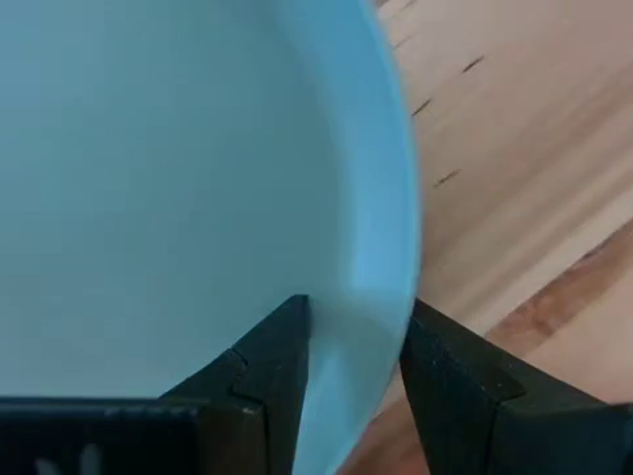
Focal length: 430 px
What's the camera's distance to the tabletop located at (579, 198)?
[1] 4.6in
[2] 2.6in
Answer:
[1]
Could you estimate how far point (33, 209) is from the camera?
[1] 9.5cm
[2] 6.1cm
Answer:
[1]
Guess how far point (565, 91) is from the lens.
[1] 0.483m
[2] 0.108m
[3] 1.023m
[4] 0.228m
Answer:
[2]
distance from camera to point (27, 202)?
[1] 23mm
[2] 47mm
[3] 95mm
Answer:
[3]
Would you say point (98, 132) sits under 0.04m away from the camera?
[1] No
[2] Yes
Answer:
[1]
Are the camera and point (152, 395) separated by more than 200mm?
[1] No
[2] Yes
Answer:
[1]
